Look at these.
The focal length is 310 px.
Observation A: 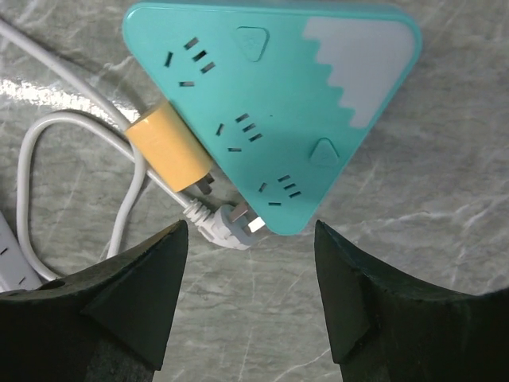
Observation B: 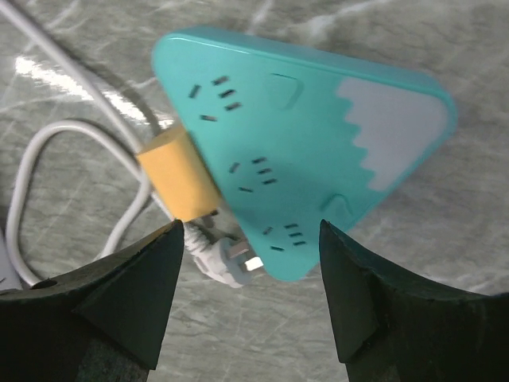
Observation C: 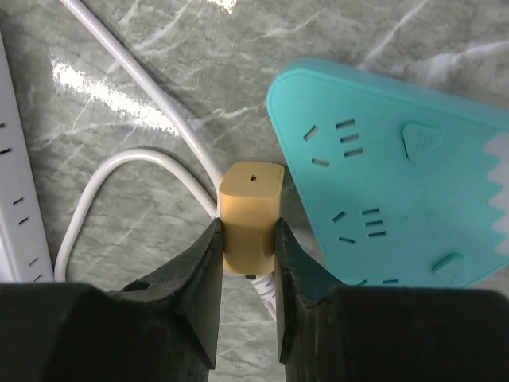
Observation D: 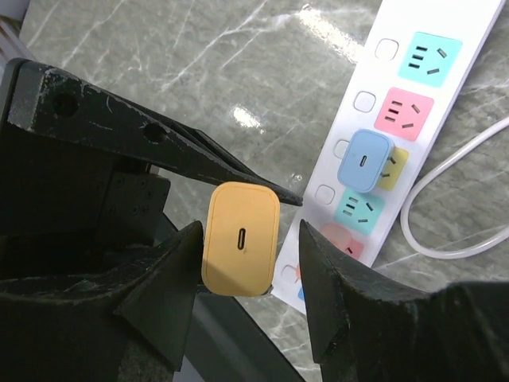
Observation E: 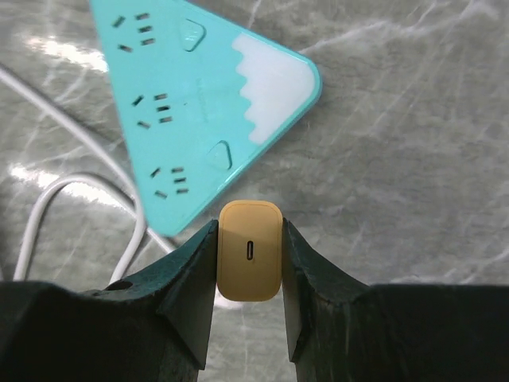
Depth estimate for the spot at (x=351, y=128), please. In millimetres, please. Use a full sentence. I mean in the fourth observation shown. The spot at (x=351, y=128) sits 259mm from the camera.
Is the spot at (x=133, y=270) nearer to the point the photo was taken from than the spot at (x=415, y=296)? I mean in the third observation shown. No.
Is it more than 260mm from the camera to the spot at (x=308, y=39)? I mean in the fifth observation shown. No.
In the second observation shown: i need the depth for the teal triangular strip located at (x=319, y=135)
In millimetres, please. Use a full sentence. From the lens, the teal triangular strip located at (x=319, y=135) is about 143mm away.
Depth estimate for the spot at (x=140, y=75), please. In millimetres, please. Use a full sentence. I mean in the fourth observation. Looking through the camera, the spot at (x=140, y=75) is about 398mm away.
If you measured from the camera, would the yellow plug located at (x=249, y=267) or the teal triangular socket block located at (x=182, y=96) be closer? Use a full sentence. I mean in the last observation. Looking at the yellow plug located at (x=249, y=267) and the teal triangular socket block located at (x=182, y=96), the camera sits closer to the yellow plug.
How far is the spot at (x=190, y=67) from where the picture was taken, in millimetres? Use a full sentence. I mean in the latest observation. The distance from the camera to the spot at (x=190, y=67) is 167mm.
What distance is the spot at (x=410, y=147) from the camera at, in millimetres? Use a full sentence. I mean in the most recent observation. The spot at (x=410, y=147) appears at a camera distance of 218mm.
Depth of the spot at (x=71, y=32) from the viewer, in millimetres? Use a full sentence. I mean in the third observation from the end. Measured from the camera, the spot at (x=71, y=32) is 148mm away.
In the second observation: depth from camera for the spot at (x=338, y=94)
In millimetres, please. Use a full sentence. Along the camera's viewing axis, the spot at (x=338, y=94) is 132mm out.
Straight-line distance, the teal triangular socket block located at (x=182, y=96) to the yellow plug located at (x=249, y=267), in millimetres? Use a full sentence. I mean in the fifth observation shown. The 3D distance between the teal triangular socket block located at (x=182, y=96) and the yellow plug located at (x=249, y=267) comes to 101mm.
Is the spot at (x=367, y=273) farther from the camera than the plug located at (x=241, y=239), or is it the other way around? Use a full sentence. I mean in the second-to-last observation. Between the spot at (x=367, y=273) and the plug located at (x=241, y=239), the object deeper in the scene is the plug located at (x=241, y=239).
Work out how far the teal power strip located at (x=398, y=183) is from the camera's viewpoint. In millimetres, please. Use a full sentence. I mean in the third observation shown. Relative to the camera, the teal power strip located at (x=398, y=183) sits at a depth of 129mm.
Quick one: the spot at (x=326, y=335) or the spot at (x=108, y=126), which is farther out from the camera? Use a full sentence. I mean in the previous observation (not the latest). Depth comparison of the spot at (x=108, y=126) and the spot at (x=326, y=335): the farther is the spot at (x=108, y=126).
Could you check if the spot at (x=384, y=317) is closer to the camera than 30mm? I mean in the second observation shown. No.
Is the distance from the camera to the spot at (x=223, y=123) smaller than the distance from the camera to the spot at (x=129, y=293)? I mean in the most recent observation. No.
